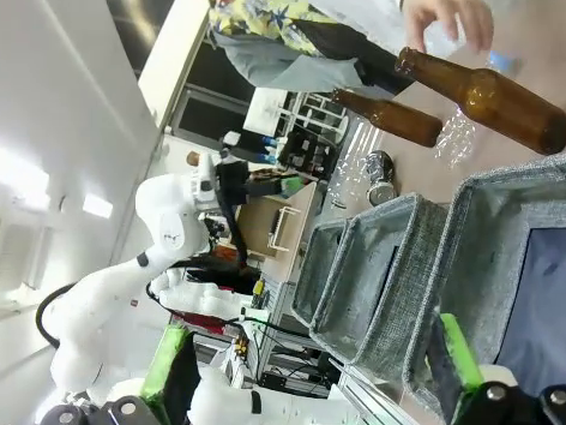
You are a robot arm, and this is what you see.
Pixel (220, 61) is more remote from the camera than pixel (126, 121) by 0.97 meters.
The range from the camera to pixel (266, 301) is 2.36 meters.
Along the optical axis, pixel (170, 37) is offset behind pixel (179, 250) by 3.99 meters.
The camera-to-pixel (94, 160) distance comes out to 3.75 meters.
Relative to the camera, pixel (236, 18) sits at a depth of 1.33 meters.
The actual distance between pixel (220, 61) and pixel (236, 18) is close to 4.18 meters.
